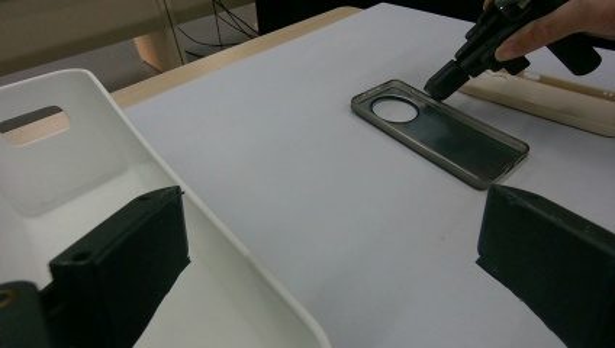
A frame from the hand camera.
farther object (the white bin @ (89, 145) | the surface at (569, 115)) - the surface at (569, 115)
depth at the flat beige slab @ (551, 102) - 34.6 cm
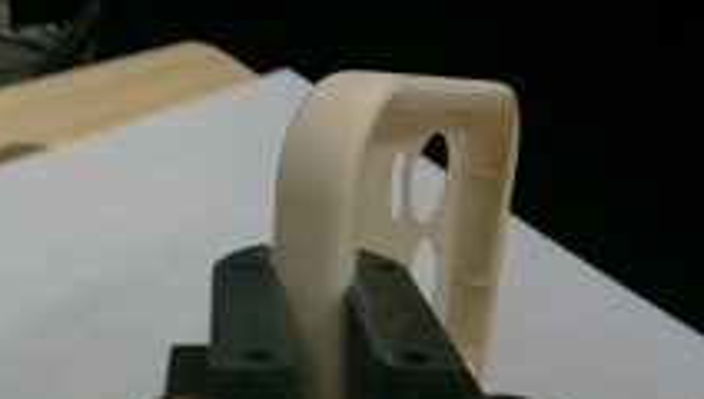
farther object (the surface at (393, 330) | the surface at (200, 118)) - the surface at (200, 118)
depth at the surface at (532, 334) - 44.2 cm
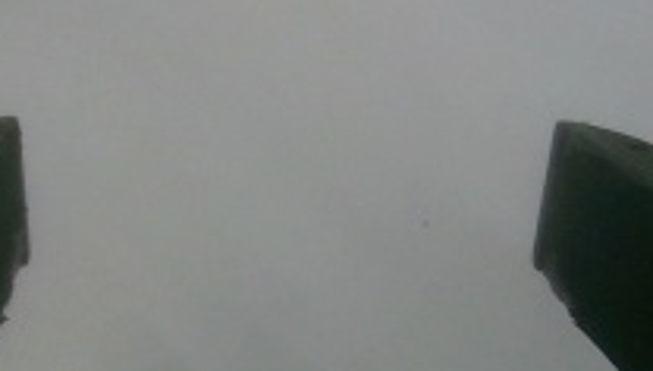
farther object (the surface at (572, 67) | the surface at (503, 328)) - the surface at (572, 67)
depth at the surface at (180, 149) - 23.9 cm
